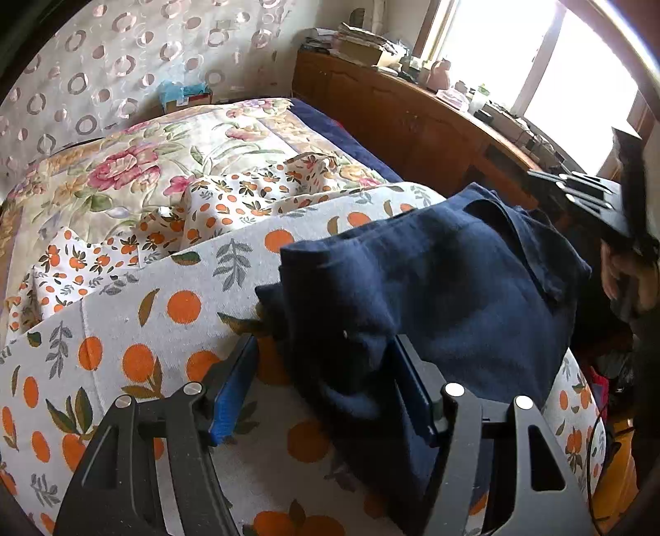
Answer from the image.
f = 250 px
The orange-print cloth seen at [136, 330] lies at roughly 110 millimetres from the camera.
As for the dark navy garment seen at [433, 289] and the crumpled small-print sheet seen at [231, 202], the farther away is the crumpled small-print sheet.
The distance from the camera to the point at [197, 92] is 1098 millimetres.
The scene depth at the floral quilt seen at [165, 165] is 578 millimetres.
The wooden cabinet seen at [413, 124] has a depth from the camera of 1084 millimetres.
Comparing the tissue box seen at [186, 95] with the point at [162, 172], the object at greater depth is the tissue box seen at [186, 95].
